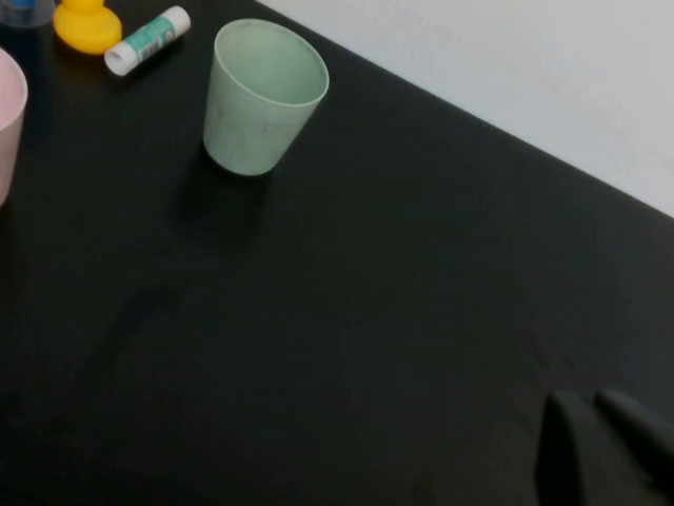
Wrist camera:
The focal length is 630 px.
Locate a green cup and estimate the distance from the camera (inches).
261,100, 18 in

